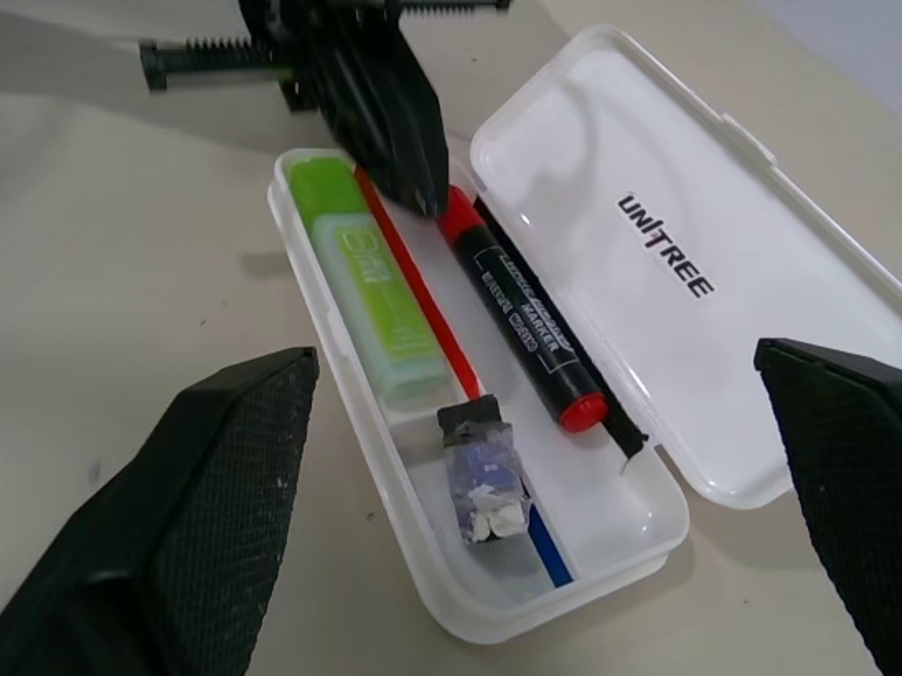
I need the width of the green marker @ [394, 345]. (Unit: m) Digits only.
0.025
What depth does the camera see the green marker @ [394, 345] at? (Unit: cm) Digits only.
21.0
